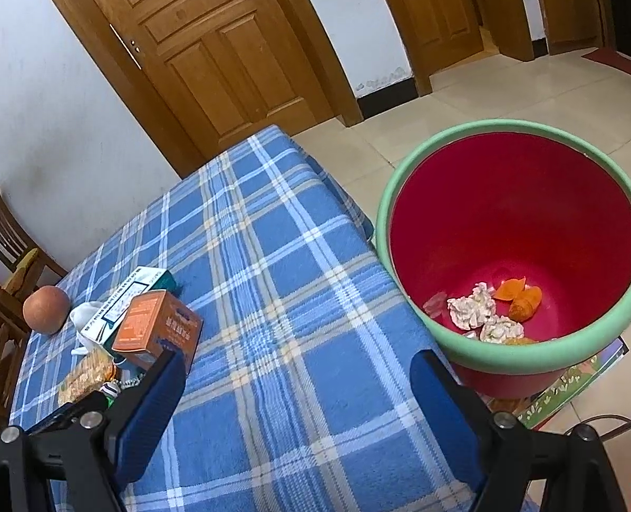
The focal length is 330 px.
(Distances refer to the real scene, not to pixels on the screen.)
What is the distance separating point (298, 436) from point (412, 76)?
1767 mm

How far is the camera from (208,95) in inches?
59.61

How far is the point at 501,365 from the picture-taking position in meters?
0.163

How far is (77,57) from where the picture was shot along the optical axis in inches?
38.14

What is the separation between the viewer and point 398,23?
4.142ft

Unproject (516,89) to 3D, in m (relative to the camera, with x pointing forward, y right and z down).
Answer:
(1.301, 1.071, -0.884)

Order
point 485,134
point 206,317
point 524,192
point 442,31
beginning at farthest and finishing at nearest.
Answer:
point 442,31
point 524,192
point 485,134
point 206,317

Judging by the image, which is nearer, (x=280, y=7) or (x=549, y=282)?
(x=549, y=282)

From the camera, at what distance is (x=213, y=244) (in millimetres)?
300

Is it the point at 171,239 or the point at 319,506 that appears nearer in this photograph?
the point at 319,506

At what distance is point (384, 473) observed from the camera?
123 millimetres

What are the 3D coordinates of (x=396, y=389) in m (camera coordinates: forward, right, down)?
(0.150, 0.041, 0.067)

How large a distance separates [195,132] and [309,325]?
1.737 m

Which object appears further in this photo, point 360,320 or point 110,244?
point 110,244

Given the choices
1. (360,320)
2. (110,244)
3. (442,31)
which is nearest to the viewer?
(360,320)

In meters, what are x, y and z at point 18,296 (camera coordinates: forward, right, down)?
(1.102, -1.482, 0.190)

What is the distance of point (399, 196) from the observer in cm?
29.3

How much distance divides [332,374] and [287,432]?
41 mm

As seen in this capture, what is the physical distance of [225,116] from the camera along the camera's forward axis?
1617mm

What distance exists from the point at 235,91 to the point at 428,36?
123.1 centimetres

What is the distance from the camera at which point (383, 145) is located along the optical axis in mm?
1365

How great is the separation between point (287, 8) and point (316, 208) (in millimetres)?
1505

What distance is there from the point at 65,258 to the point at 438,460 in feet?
7.197
